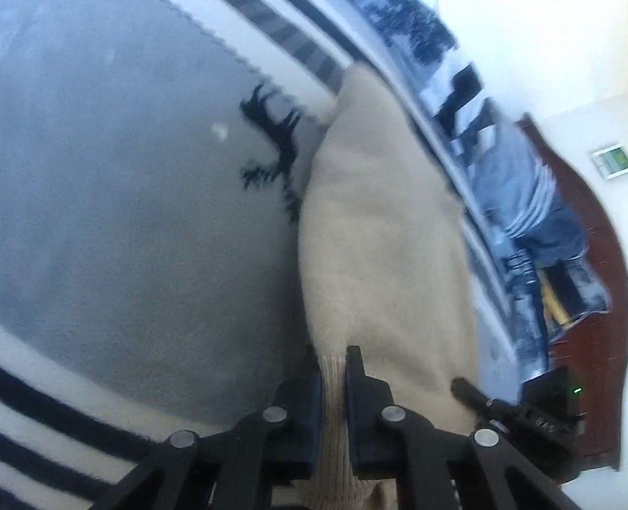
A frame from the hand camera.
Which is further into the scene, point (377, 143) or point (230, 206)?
Checking point (377, 143) against point (230, 206), the farther from the camera turns out to be point (377, 143).
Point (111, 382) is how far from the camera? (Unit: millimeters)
As far as I can tell, point (111, 382) is 89 mm from the camera.
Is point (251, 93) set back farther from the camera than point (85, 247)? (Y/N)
Y
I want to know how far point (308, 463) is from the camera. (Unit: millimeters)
Point (308, 463) is at a depth of 62 mm.
